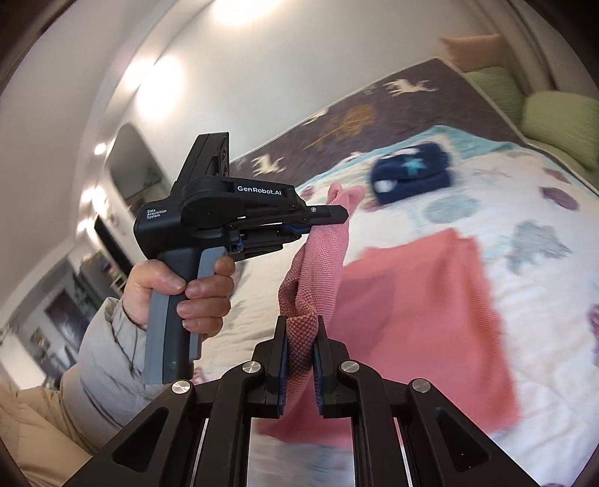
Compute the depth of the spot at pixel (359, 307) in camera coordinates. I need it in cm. 26 cm
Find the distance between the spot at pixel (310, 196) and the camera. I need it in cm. 96 cm
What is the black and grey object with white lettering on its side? A hand-held robotic gripper
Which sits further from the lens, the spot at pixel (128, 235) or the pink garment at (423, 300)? the spot at pixel (128, 235)
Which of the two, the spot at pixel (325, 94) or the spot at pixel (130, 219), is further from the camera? the spot at pixel (130, 219)
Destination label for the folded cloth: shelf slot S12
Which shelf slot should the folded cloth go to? The folded cloth should go to shelf slot S12.
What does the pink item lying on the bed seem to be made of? Textured woven or knitted fabric
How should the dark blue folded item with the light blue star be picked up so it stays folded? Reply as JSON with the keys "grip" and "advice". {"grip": "gentle, around the whole bundle", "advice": "Lift it slowly and keep it level so that it does not unfold."}
